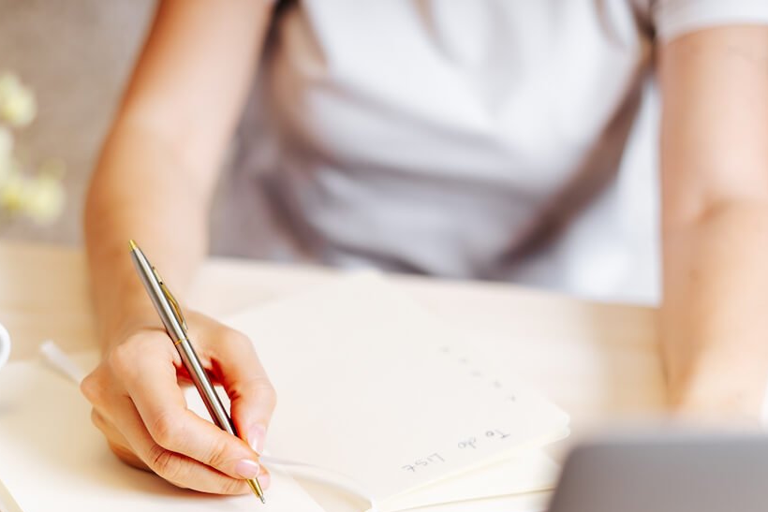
Question: If I'm looking through this camera, how far away is the open notebook located at (325, 420) (meters)? Round it. Format: JSON
Answer: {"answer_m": 0.78}

Question: How far away from the viewer does pixel (576, 498) sit (meters)? Round it. Format: JSON
Answer: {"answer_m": 0.47}

Question: Which is farther away in this picture, pixel (507, 147) or the pen located at (184, 344)? Format: JSON
Answer: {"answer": "pixel (507, 147)"}

Question: Give me the depth of pixel (412, 167). Give it in meters. Round it. Format: JSON
Answer: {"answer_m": 1.11}

